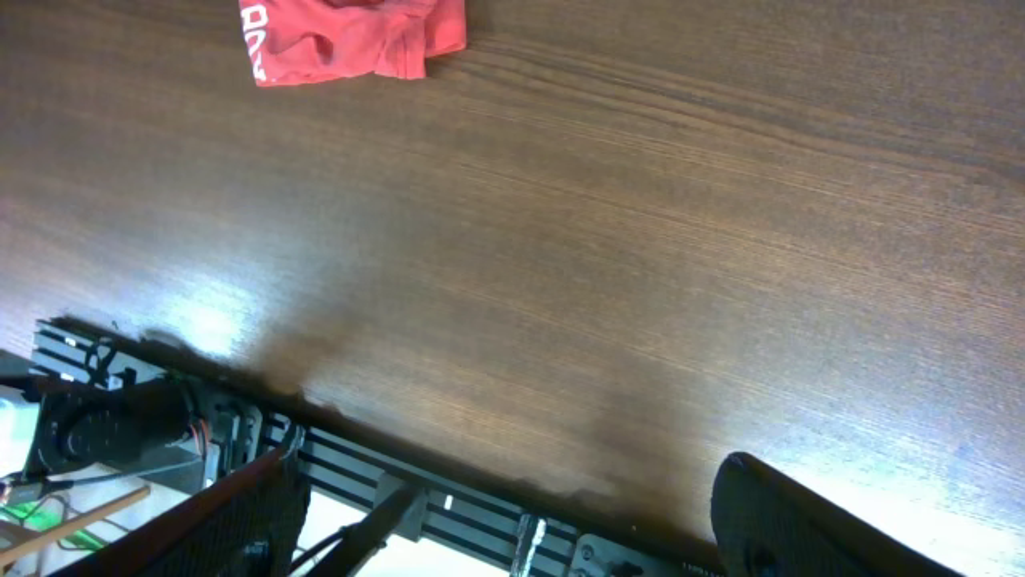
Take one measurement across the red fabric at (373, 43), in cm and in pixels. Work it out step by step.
True span ≈ 19.1 cm
Opposite edges: (245, 43), (465, 43)
Span in the image = 465 - 245 = 220 px
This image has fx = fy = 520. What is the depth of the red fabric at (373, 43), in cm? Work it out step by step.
Depth = focal length * true span / span in the image = 520 * 19.1 / 220 = 45.1 cm
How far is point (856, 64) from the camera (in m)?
0.357
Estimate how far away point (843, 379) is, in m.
0.372
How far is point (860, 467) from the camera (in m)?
0.373
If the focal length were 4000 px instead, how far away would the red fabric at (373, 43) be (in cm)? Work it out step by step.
Depth = focal length * true span / span in the image = 4000 * 19.1 / 220 = 347.3 cm
